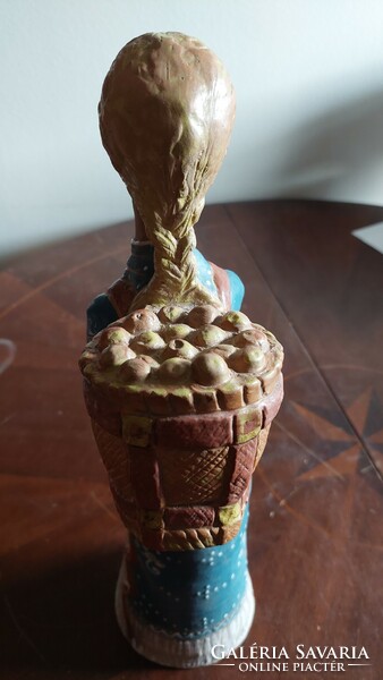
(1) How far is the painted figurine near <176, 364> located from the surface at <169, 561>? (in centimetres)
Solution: 13.1 centimetres
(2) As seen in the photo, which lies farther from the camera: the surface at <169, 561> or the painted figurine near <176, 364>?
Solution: The surface at <169, 561>
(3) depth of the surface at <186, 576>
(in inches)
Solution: 20.7 inches
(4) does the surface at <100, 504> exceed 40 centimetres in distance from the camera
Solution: Yes
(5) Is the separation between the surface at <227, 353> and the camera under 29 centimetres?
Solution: No
